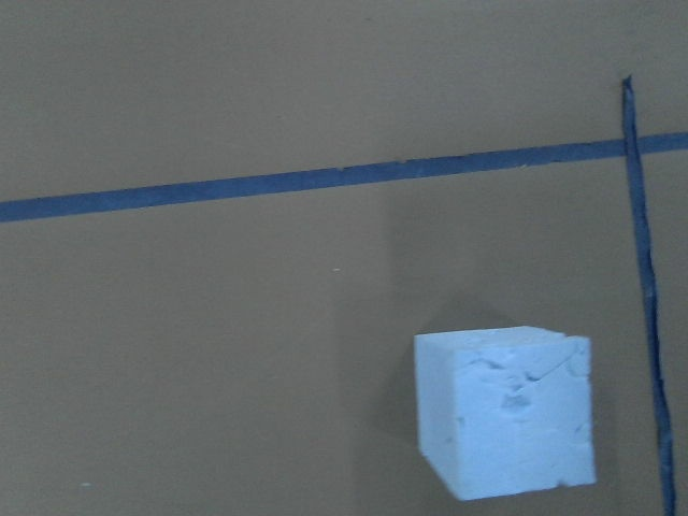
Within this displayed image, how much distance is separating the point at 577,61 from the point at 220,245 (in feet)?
0.73

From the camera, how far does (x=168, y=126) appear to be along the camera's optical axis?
0.25 metres

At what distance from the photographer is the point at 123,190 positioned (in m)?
0.25

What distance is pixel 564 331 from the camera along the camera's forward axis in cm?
27.7

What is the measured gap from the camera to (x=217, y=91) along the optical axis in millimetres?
256

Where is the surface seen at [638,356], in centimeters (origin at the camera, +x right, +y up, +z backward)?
(16.6, -5.4, -28.2)

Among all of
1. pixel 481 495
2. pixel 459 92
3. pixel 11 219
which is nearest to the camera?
pixel 481 495

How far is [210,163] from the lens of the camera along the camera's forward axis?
25.4 cm

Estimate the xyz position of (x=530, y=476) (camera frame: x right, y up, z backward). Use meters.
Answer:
(0.076, -0.089, -0.205)

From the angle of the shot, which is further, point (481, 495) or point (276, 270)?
point (276, 270)

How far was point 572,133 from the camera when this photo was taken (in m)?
0.28

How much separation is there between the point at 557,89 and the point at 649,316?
13.9 cm

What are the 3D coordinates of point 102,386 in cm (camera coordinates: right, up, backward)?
(-11.8, -6.1, -24.4)

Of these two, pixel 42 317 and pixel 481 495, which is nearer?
pixel 481 495

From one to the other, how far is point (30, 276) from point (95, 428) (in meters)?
0.08

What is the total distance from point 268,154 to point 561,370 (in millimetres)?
172

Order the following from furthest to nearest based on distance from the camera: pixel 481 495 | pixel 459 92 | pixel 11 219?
1. pixel 459 92
2. pixel 11 219
3. pixel 481 495

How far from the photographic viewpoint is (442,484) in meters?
0.27

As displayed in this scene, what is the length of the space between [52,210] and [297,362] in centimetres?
14.2

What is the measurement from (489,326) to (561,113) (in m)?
0.13

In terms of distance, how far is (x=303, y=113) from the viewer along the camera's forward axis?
261 mm

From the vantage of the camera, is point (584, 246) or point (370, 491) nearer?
point (370, 491)

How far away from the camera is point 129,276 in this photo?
247 mm
